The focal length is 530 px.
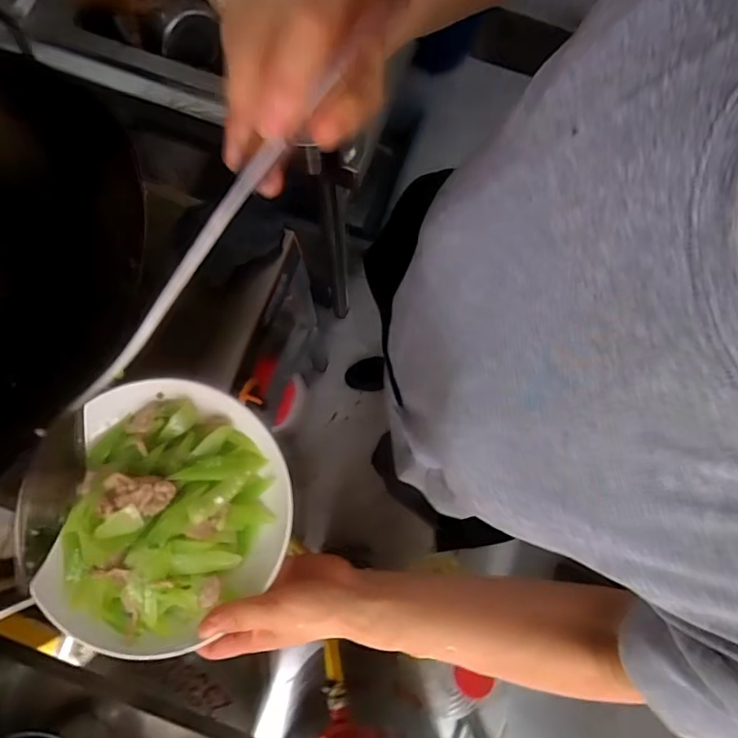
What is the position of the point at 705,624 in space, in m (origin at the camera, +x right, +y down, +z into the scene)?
(0.131, 0.100, 0.207)

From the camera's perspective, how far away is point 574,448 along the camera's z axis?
0.738ft

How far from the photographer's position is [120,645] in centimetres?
38.2

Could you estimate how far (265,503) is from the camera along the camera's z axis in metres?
0.421

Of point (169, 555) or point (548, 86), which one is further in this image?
point (169, 555)

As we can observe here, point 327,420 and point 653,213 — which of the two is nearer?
point 653,213

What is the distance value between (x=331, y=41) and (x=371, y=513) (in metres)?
1.312

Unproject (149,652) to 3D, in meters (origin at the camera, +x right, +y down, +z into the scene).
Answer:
(-0.158, 0.204, 0.382)

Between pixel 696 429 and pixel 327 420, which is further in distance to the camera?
pixel 327 420

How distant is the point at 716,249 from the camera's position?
0.587ft

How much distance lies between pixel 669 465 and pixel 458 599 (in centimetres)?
24.3

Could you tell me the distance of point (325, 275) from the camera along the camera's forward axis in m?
1.361

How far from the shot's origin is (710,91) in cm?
18.4

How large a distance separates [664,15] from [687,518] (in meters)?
0.192

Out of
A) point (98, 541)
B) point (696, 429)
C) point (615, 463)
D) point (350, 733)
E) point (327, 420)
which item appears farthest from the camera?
point (327, 420)

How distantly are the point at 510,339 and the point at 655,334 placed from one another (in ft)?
0.225

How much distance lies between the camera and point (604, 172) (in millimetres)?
213

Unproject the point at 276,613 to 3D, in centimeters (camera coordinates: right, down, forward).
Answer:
(-6.7, 17.6, 38.2)

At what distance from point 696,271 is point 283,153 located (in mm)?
164

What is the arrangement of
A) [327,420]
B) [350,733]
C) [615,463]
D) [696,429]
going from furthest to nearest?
1. [327,420]
2. [350,733]
3. [615,463]
4. [696,429]

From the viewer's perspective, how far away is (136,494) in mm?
379

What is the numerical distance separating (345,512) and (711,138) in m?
1.308

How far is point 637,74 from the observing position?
0.209m
